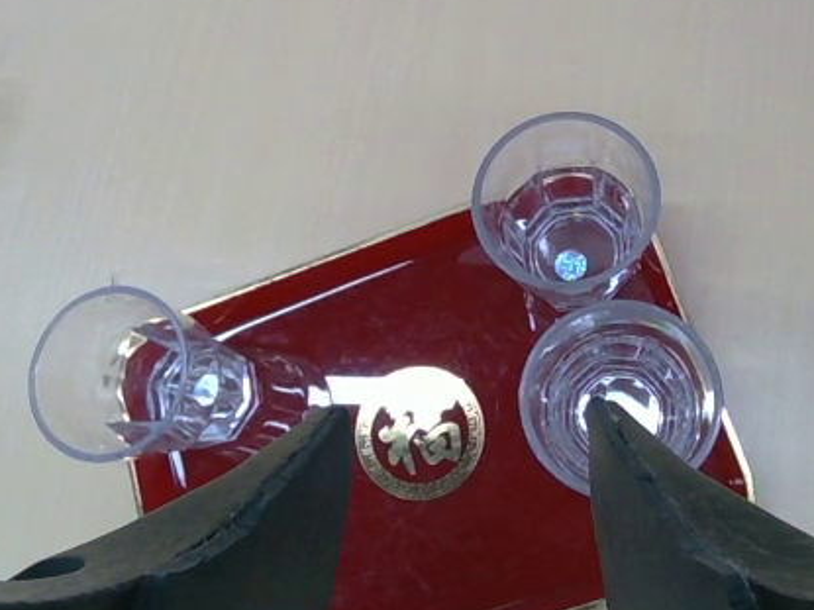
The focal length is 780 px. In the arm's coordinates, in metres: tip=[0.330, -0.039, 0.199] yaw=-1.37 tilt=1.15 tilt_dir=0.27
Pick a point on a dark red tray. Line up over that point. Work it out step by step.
Dark red tray: at (485, 552)
Where the gripper would land: (552, 481)
Offset right in the image ≈ -0.028 m
Offset up in the image ≈ -0.028 m
Image right, in the arm's axes = (cos(yaw), sin(yaw)) = (cos(-1.37), sin(-1.37)) = (0.199, -0.980)
Image up, in the arm's axes = (-sin(yaw), cos(yaw)) = (0.980, 0.199)
Move = offset right × image right + offset up × image up = -0.028 × (0.199, -0.980) + (-0.028) × (0.980, 0.199) = (-0.033, 0.022) m
Goal = tip + move = (0.330, -0.039) + (-0.033, 0.022) = (0.297, -0.017) m
Distance to move = √((-0.033)² + 0.022²) = 0.040 m
Already lined up (within 0.02 m)? 0.040 ≥ 0.02, so no
